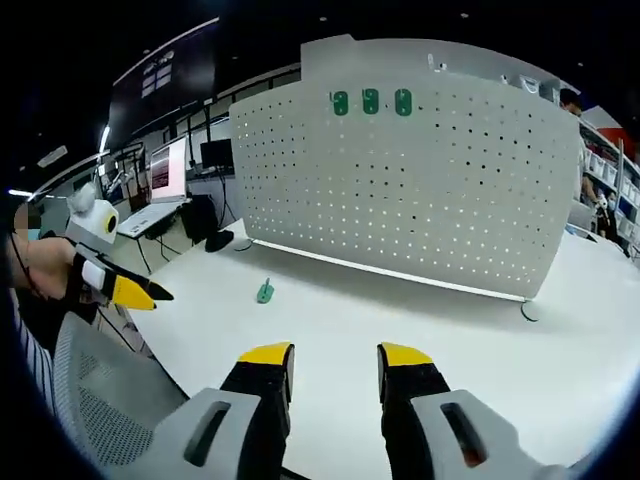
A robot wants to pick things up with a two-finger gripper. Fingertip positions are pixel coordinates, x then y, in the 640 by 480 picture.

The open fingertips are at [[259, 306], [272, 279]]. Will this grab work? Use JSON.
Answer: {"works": true}

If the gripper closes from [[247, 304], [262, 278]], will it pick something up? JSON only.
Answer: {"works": false, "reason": "misses"}

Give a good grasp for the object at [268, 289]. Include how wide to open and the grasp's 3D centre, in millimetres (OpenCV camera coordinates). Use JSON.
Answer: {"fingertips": [[256, 291], [278, 292]], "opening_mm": 45, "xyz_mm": [-121, 85, 371]}

